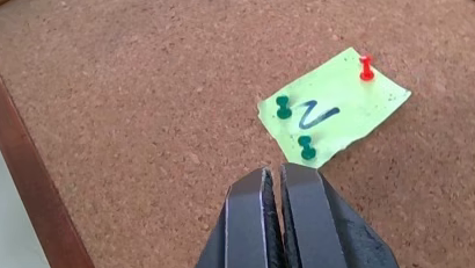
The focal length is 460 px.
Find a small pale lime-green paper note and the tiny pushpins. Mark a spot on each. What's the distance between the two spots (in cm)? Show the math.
Small pale lime-green paper note: pixel (333, 107), depth ≈ 24.5 cm
Tiny pushpins: pixel (308, 152), depth ≈ 23.3 cm
Gap across the image ≈ 2.9 cm
Depth gap = 24.5 - 23.3 = 1.2 cm
Total distance = √(gap across the image² + depth gap²) = √(2.9² + 1.2²) = 3.1 cm
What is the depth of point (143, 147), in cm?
25.4
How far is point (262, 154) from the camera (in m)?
0.245
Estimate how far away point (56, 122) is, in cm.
27.6
